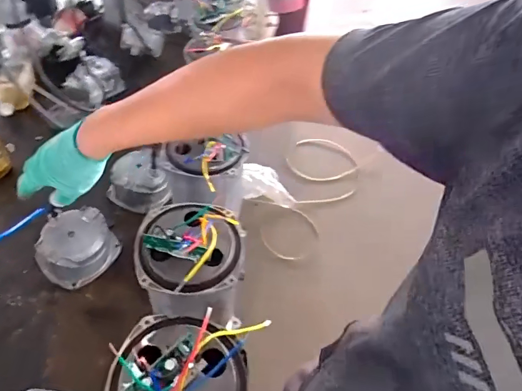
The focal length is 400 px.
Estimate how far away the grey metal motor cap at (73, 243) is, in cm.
71.6
